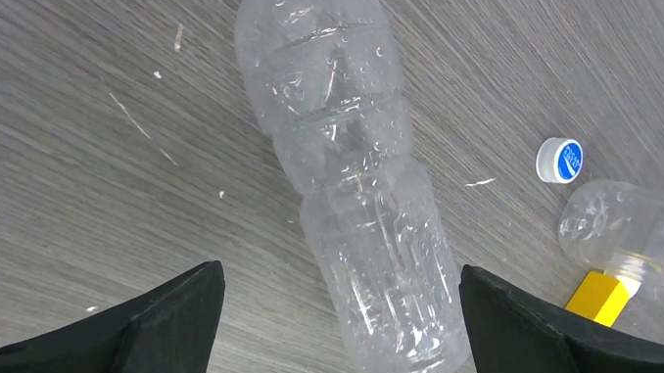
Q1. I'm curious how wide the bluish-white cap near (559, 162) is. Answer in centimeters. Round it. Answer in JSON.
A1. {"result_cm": 3}

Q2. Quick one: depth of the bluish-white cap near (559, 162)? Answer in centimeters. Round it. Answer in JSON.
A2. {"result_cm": 28}

